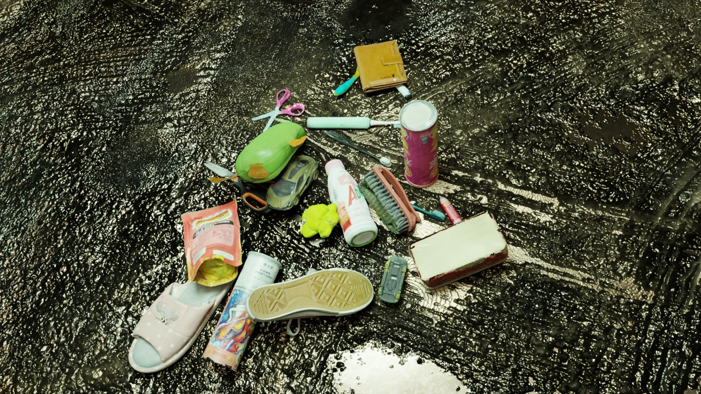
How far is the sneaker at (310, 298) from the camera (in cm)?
94.5
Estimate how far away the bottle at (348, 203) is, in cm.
104.2
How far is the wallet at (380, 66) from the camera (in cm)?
119.4
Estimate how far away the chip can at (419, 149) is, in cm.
98.6
